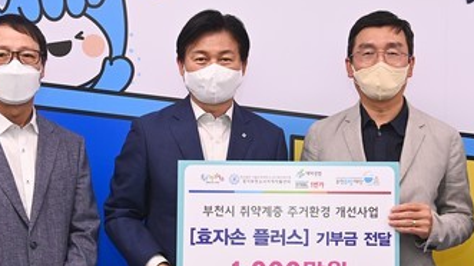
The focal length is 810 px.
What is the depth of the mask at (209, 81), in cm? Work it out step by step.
Endpoints: (183, 77), (243, 77)
True span ≈ 15.9 cm
Apparent span = 243 - 183 = 60 px
Depth = focal length · true span / apparent span = 810 · 15.9 / 60 = 214.7 cm
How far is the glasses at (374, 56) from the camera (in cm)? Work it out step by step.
Endpoints: (351, 57), (409, 56)
True span ≈ 15.5 cm
Apparent span = √((409 - 351)² + (57 - 56)²) = 58 px
Depth = focal length · true span / apparent span = 810 · 15.5 / 58 = 216.5 cm
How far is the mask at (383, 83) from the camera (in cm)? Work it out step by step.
Endpoints: (353, 76), (407, 76)
True span ≈ 14.6 cm
Apparent span = 407 - 353 = 54 px
Depth = focal length · true span / apparent span = 810 · 14.6 / 54 = 219.0 cm
